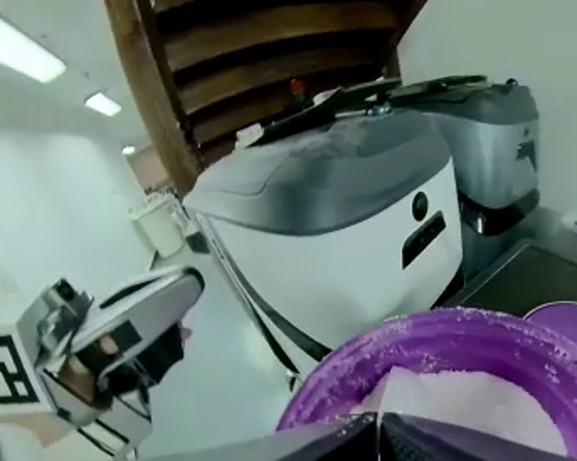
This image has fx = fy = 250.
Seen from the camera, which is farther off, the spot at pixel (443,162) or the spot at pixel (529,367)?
the spot at pixel (443,162)
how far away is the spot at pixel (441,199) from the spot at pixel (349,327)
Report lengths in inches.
12.6 inches
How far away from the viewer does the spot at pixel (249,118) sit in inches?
63.9 inches
